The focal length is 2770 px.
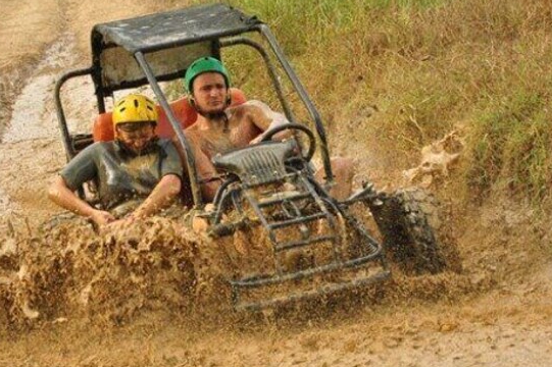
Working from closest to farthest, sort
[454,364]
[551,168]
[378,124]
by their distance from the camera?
1. [454,364]
2. [551,168]
3. [378,124]

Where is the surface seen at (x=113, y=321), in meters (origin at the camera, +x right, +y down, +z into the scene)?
(-0.81, 0.69, 13.91)

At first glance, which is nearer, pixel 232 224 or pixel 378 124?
pixel 232 224

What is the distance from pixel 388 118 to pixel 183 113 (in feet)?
5.82

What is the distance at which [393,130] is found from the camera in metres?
18.0

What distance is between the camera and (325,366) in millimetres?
12450

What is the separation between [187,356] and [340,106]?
679 centimetres

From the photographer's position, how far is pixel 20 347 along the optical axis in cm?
1402

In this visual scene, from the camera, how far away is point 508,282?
47.2 feet

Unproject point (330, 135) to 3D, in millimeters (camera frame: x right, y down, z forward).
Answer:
(383, -343, 19595)

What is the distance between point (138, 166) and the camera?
15742 mm

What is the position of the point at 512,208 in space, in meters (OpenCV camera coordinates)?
(1.31, 0.14, 15.27)

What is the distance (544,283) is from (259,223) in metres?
1.54

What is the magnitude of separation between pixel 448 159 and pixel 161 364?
11.5 ft

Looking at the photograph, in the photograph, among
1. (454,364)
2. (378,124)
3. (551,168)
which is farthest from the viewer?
(378,124)

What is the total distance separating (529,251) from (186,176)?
7.19 feet

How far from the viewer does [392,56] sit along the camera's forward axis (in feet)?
63.8

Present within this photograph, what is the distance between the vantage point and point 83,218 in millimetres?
15726

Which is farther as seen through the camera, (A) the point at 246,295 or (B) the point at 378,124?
(B) the point at 378,124

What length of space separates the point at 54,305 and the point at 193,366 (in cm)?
162

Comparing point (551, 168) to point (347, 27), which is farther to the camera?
point (347, 27)

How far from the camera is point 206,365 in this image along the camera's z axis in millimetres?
12927

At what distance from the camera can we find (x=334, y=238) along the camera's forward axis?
13484 mm
